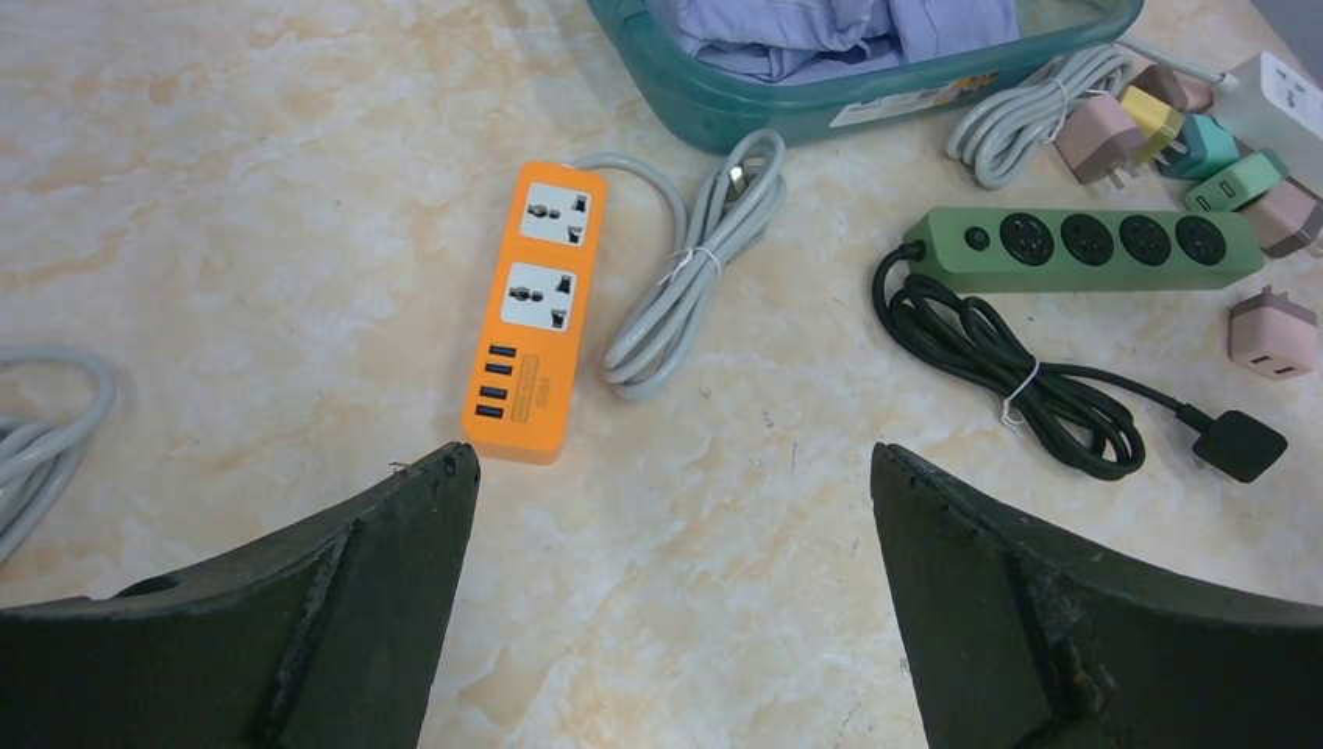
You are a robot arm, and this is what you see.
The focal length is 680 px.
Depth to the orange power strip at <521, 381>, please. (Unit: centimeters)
32.6 cm
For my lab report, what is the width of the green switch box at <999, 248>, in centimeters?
5.1 cm
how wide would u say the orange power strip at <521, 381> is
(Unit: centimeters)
4.9 cm
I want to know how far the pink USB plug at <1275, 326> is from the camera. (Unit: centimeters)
43.5 cm
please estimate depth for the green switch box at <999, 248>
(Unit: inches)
16.1 in
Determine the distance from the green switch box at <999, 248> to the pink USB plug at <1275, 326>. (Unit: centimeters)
20.1 cm
